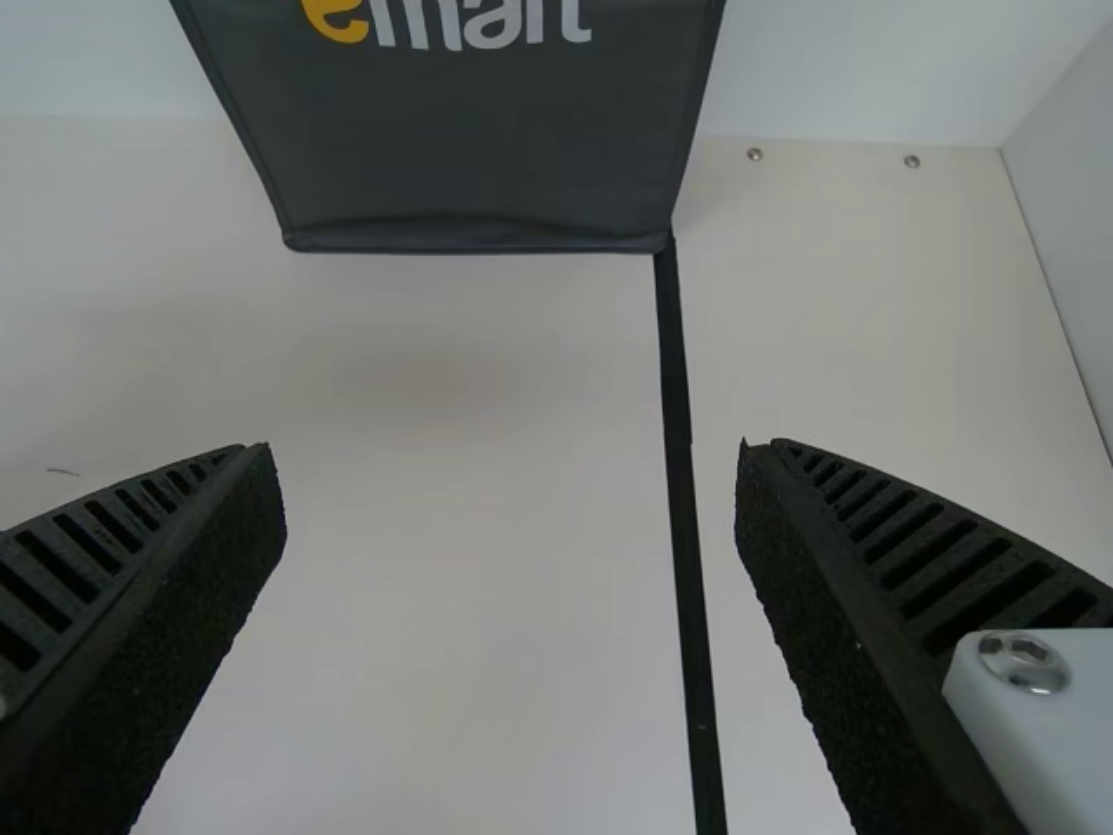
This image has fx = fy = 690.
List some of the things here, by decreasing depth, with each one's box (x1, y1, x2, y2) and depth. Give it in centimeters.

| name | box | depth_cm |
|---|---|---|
| black strap | [654, 235, 727, 835] | 41.7 |
| dark gray emart bag | [170, 0, 723, 252] | 41.4 |

